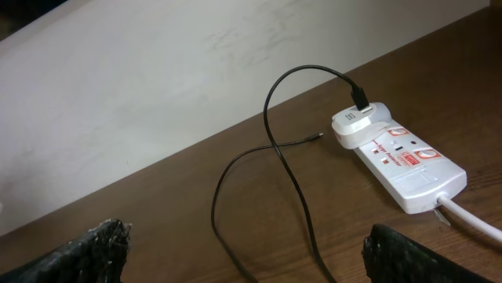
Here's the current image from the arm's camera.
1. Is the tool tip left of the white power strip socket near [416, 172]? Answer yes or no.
yes
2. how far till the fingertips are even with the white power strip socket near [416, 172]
about 0.153 m
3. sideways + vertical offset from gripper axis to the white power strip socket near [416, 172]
right: 0.172 m / down: 0.067 m
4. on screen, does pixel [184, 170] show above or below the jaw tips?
above
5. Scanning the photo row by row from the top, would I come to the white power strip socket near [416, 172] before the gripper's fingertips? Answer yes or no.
yes
